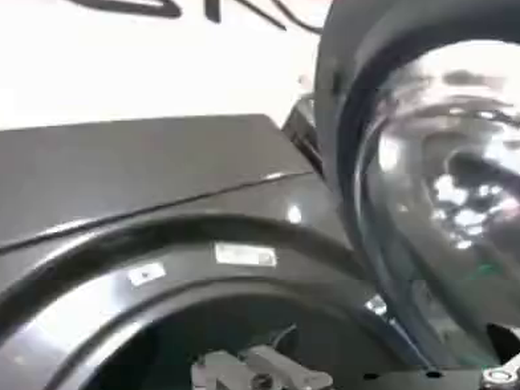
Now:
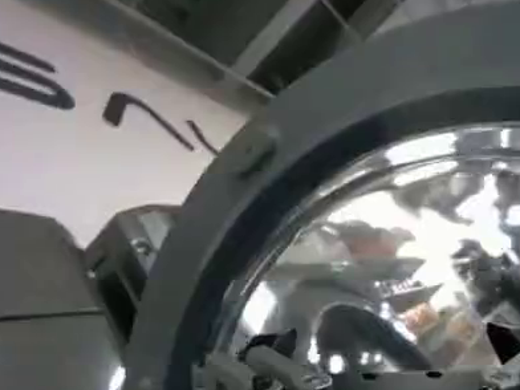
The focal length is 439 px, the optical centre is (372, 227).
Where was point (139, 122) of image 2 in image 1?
[235, 12]
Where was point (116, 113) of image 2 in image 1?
[214, 9]
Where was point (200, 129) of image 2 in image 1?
[286, 5]
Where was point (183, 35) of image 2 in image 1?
out of view
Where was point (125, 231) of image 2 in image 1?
[304, 115]
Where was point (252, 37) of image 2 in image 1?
out of view
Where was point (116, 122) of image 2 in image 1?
[217, 18]
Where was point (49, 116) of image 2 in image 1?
[168, 27]
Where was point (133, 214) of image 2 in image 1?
[306, 101]
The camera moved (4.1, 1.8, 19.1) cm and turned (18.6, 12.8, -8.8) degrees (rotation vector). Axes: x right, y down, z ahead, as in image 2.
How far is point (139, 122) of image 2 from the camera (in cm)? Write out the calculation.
Match in image 1: (235, 12)
Lens distortion: small
Without the rotation = (235, 12) rotated by (-18.6, -12.8, 8.8) degrees = (164, 134)
Parallax in x = 164 - 139 = 25 px
Pixels from centre = 164 - 372 = -208 px
Depth = (focal length × move right - pixels from centre × move ahead) / parallax = (439 × 4.1 - (-208) × 19.1) / 25 = (1799.9 - (-3972.8)) / 25 = 5772.7 / 25 = 230.9 cm
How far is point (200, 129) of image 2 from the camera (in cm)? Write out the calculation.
Match in image 1: (286, 5)
Lens distortion: small
Without the rotation = (286, 5) rotated by (-18.6, -12.8, 8.8) degrees = (217, 139)
Parallax in x = 217 - 200 = 17 px
Pixels from centre = 217 - 372 = -155 px
Depth = (focal length × move right - pixels from centre × move ahead) / parallax = (439 × 4.1 - (-155) × 19.1) / 17 = (1799.9 - (-2960.5)) / 17 = 4760.4 / 17 = 280.0 cm
